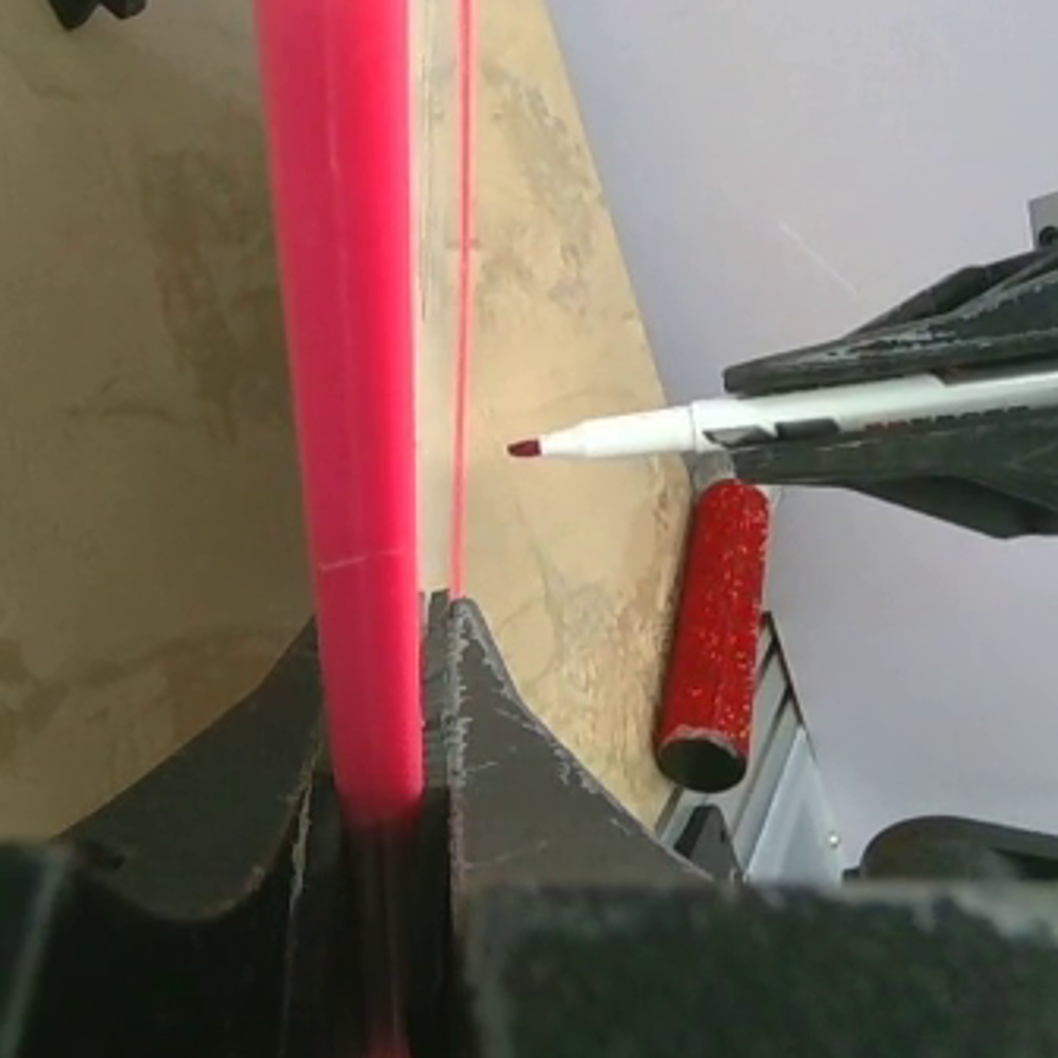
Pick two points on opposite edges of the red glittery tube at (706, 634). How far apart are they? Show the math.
Real span ≈ 4.0 cm
Edge pixels: (674, 630), (758, 642)
Span in pixels = √((758 − 674)² + (642 − 630)²) = 85 px
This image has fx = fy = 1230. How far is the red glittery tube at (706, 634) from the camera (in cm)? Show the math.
Depth = focal length × real span ÷ span in pixels = 1230 × 4.0 ÷ 85 = 57.9 cm
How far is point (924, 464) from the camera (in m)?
0.216
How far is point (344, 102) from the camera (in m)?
0.067
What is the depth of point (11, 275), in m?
0.265
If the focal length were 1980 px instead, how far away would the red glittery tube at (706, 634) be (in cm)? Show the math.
Depth = focal length × real span ÷ span in pixels = 1980 × 4.0 ÷ 85 = 93.2 cm
